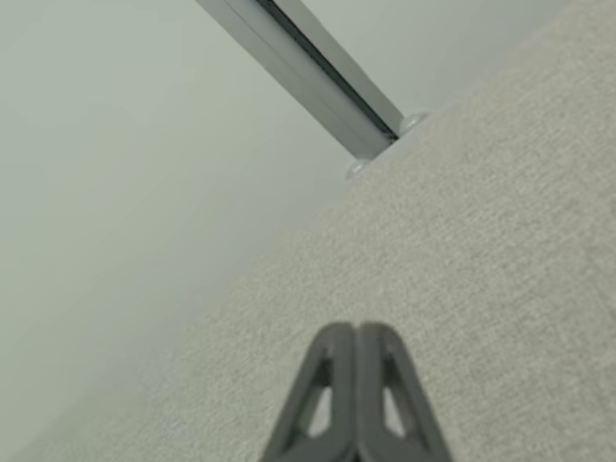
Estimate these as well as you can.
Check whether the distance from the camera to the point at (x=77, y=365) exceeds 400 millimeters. Yes.
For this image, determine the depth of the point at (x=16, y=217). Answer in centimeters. Roughly 75.9 centimeters from the viewpoint.
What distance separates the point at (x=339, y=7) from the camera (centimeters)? It's 65.1 centimeters away.
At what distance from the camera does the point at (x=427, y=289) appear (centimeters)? 27.0 centimeters or so.
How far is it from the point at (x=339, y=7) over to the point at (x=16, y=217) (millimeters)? My estimate is 390 millimeters.
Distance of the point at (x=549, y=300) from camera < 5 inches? No.
